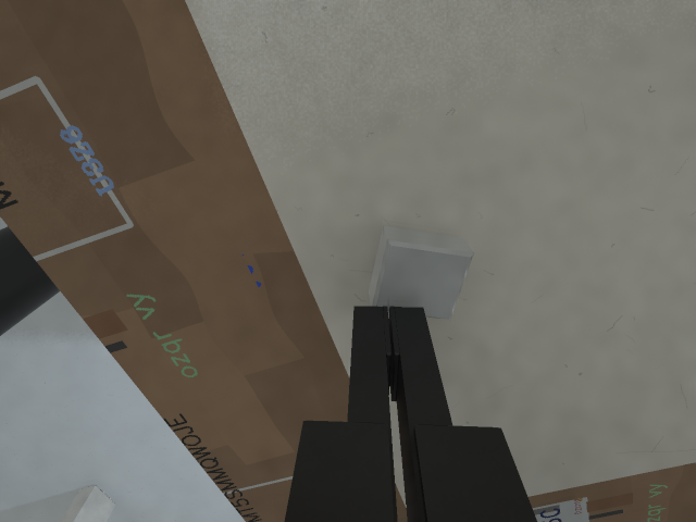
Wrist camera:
[request] How far is pixel column 78, row 450 beyond pixel column 243, row 176 as seen from the camera? (Unit: mm) Digits only.
[reply] 1015
[request] is pixel column 3, row 338 further away than 700 mm from cam
[reply] Yes
[request] Nearer to camera: pixel column 357, row 59, or pixel column 483, row 276?
[reply] pixel column 357, row 59
[request] Please tell me the depth of pixel column 246, row 432 as seen from the camera. (Unit: mm) Digits only.
[reply] 203
[request] What's the z-distance of pixel column 344, row 352 from the camera? (Unit: mm) Digits only.
[reply] 179
[request] Give me the direct distance from pixel column 344, row 352 to pixel column 246, row 432. (Unit: mm) Digits only.
[reply] 78
[request] What's the 3D distance pixel column 357, row 59 to pixel column 78, row 450? (Unit: mm) Digits only.
[reply] 1495
